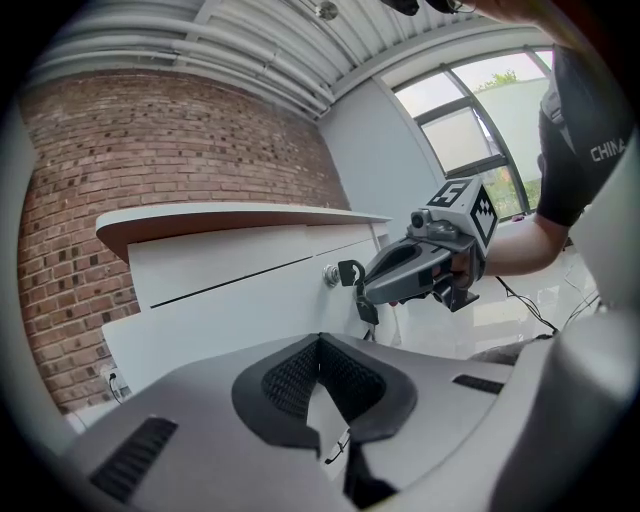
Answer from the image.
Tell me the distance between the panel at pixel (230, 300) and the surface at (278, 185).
Roughly 44.5 in in a straight line.
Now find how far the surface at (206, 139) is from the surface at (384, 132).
That's roughly 74.4 in.
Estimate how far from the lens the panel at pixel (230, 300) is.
About 7.8 in from the camera.
